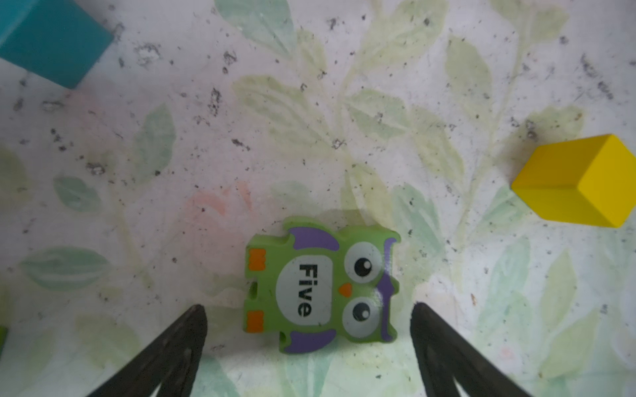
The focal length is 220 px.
(1) I want to know how far pixel (467,40) is from the camera.
[A] 7 centimeters
[B] 4 centimeters
[C] 12 centimeters
[D] 2 centimeters
Solution: [C] 12 centimeters
(2) Of the owl block at (321,288) and pixel (520,291), which is a longer way from the camera?
[A] the owl block at (321,288)
[B] pixel (520,291)
Solution: [B] pixel (520,291)
(3) distance camera the teal block at (51,37)
[A] 9 centimeters
[B] 15 centimeters
[C] 26 centimeters
[D] 46 centimeters
Solution: [A] 9 centimeters
